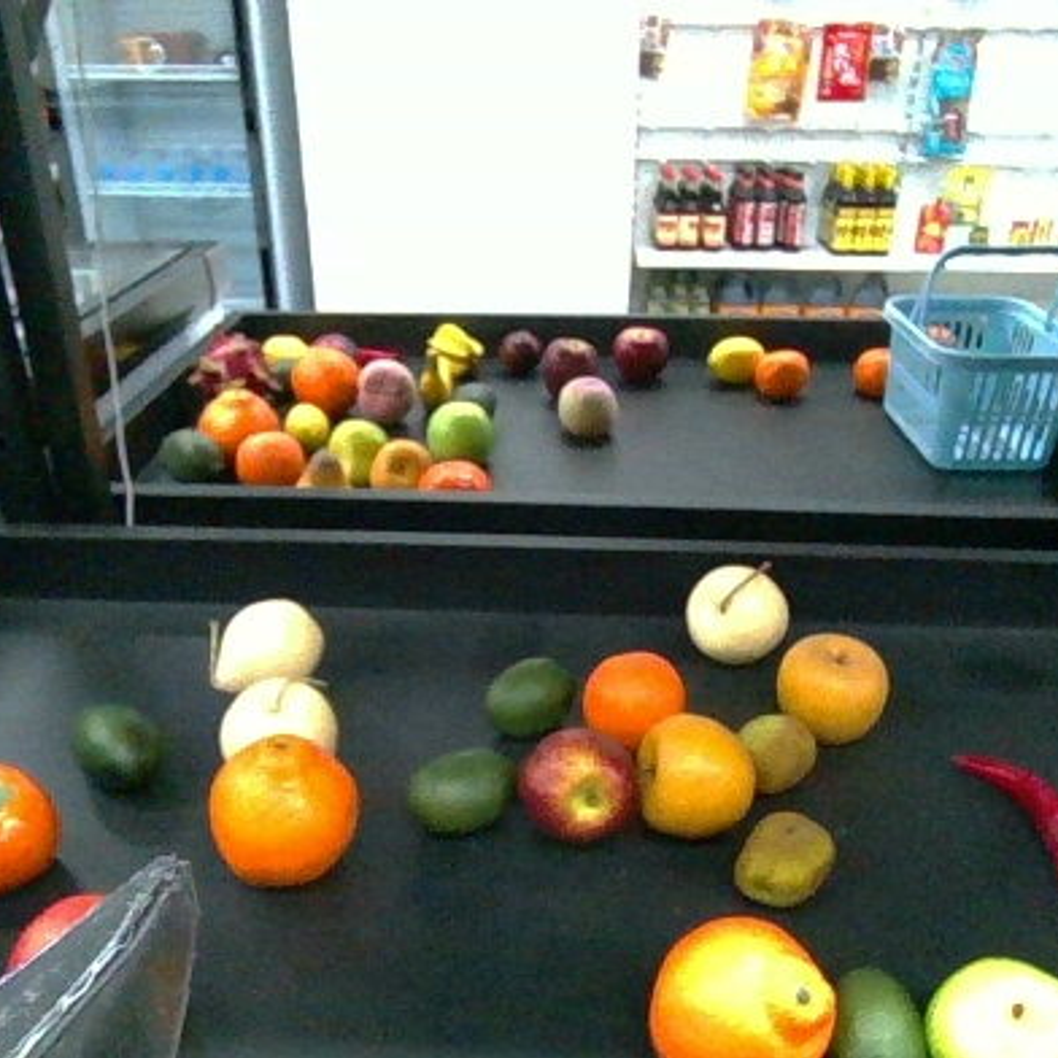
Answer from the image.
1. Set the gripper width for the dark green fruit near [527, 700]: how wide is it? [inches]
approximately 2.7 in
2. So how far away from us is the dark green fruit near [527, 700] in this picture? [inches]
approximately 33.1 in
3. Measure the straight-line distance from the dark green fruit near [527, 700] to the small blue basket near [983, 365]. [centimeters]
approximately 83.1 cm
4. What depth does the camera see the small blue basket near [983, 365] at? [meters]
approximately 1.316 m
